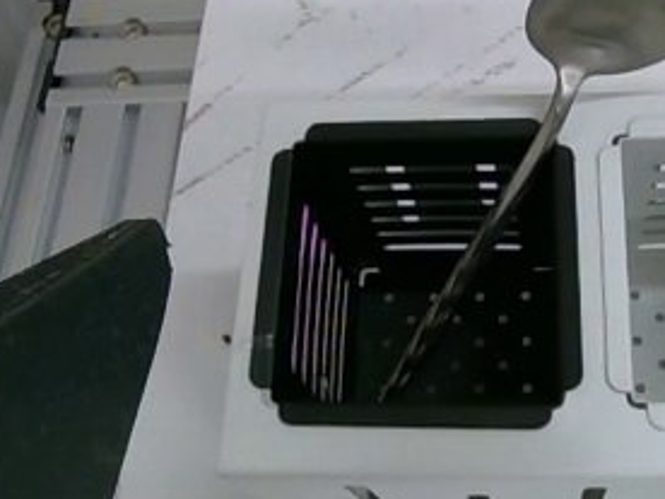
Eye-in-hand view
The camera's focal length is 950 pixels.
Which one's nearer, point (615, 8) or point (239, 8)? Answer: Point (615, 8).
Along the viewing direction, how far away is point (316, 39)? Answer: Approx. 17.6in.
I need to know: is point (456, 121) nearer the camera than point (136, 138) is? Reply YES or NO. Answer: YES.
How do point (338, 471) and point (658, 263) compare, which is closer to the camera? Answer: Point (338, 471).
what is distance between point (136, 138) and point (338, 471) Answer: Approx. 10.5in.
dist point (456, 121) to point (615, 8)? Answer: Approx. 2.4in.
